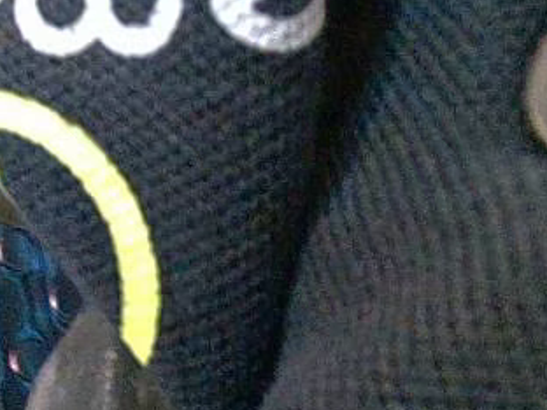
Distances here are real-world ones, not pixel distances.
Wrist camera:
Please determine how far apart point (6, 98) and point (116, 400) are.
2.8 cm
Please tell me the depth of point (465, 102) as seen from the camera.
5.7 cm
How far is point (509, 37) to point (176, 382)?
3.7 cm
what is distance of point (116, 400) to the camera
6.2 cm
